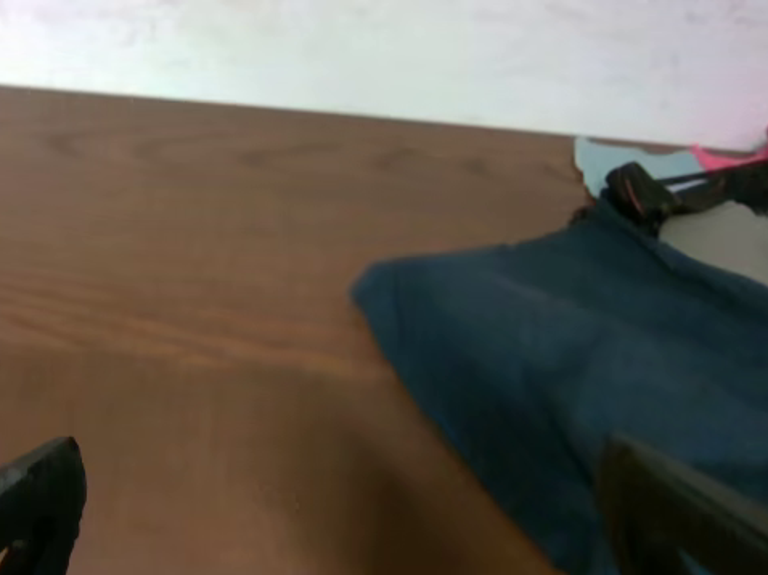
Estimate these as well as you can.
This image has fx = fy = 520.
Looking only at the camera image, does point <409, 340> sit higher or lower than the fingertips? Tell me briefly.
Point <409, 340> is higher in the camera image.
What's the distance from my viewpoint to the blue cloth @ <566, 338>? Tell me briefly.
Somewhere near 32 cm.
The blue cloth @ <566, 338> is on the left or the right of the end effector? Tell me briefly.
It's right for the blue cloth @ <566, 338>.
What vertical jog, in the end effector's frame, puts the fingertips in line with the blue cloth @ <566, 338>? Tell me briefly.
Move the gripper 9 cm down.
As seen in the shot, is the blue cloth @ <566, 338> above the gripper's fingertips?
Yes.
